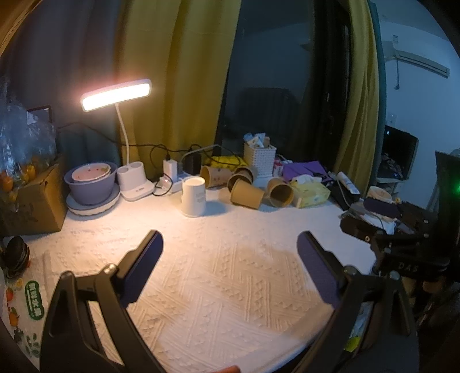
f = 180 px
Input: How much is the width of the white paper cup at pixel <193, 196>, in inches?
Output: 2.3
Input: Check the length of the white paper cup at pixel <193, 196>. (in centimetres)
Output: 10.0
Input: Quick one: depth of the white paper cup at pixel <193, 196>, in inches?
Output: 15.8
